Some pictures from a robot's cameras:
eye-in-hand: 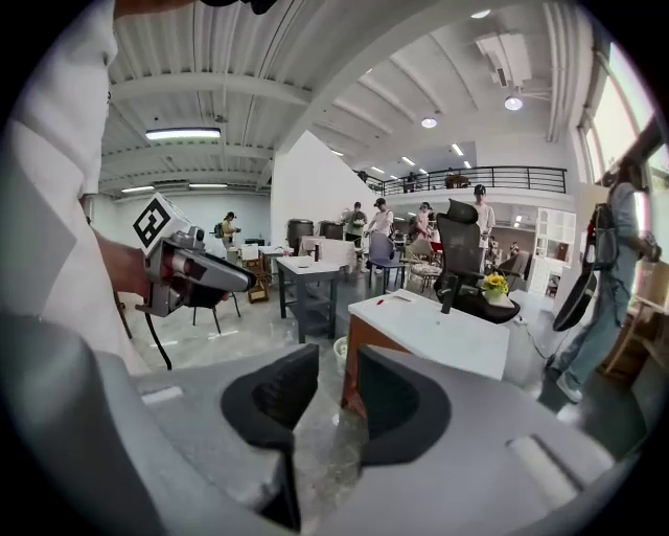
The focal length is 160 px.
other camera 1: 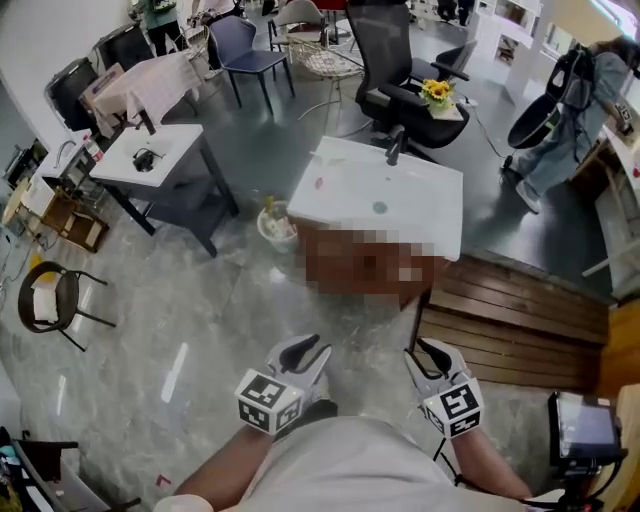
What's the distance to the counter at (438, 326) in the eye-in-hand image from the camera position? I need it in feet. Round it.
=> 2 feet
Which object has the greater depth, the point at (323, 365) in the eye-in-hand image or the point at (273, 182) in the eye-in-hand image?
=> the point at (273, 182) in the eye-in-hand image
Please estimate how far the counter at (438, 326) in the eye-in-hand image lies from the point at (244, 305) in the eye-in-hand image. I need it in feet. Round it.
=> 8 feet
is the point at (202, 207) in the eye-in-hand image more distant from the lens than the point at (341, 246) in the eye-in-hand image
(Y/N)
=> Y
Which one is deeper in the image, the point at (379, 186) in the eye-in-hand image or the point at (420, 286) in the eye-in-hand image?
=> the point at (379, 186) in the eye-in-hand image
